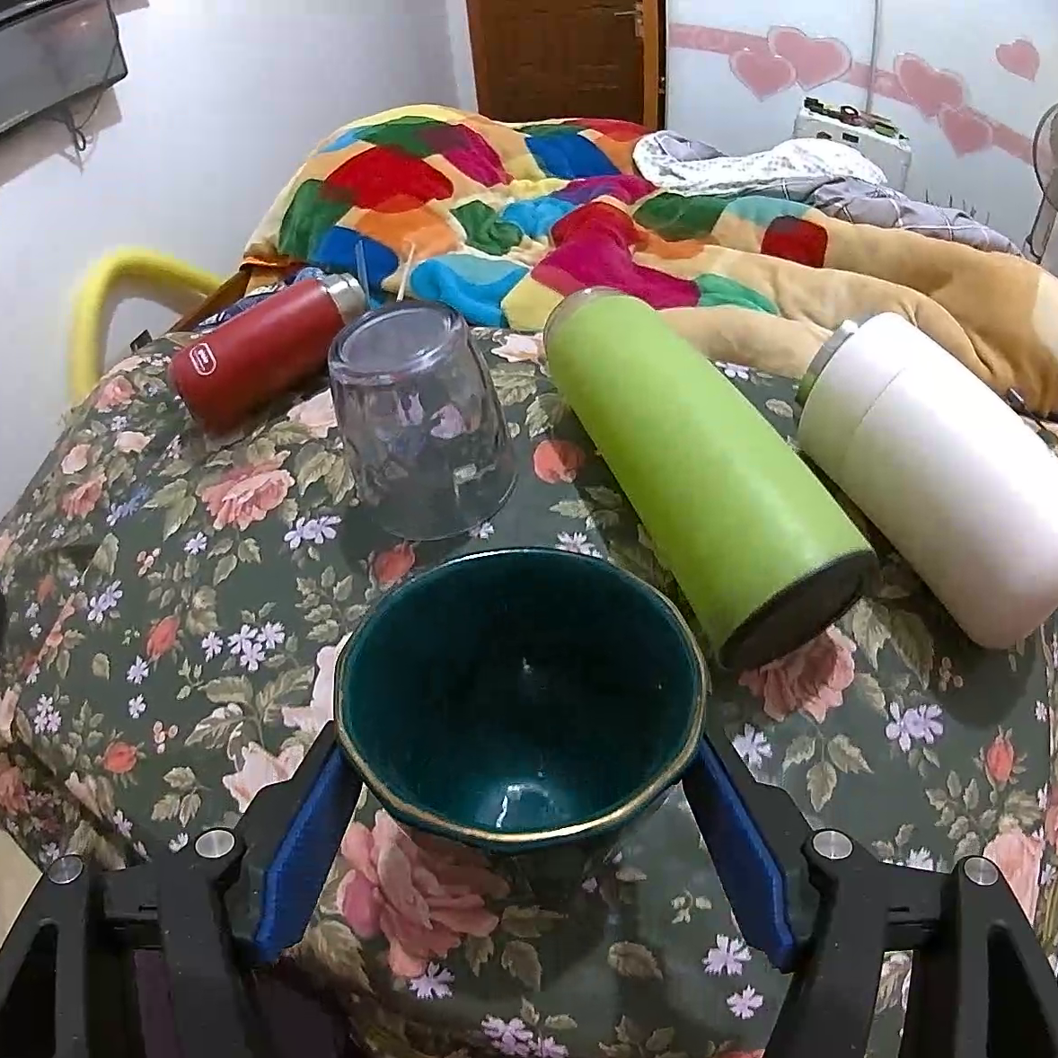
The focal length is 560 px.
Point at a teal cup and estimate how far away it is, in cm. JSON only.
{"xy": [521, 699], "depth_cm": 14.2}
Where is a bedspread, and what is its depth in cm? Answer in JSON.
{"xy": [496, 221], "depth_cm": 62.0}
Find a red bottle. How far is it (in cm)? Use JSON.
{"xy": [271, 346], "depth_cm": 27.5}
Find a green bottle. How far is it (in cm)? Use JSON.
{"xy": [755, 541], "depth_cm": 15.3}
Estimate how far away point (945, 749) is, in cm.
16.2
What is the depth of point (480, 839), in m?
0.078
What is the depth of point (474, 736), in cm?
14.2
